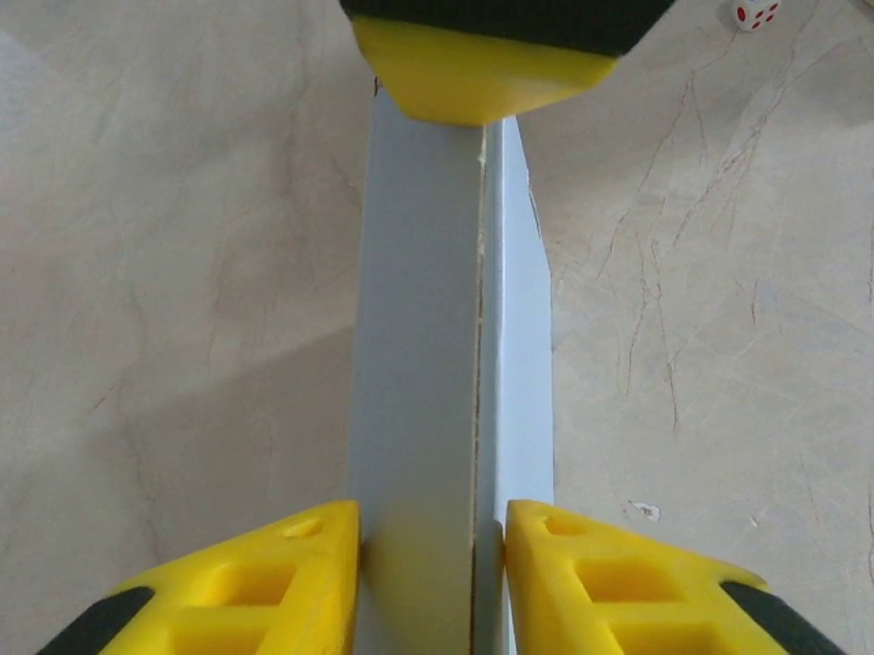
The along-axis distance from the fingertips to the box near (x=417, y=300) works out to 2.5 centimetres.
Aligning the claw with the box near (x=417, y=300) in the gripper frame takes 0.3 centimetres left and 3.3 centimetres up.
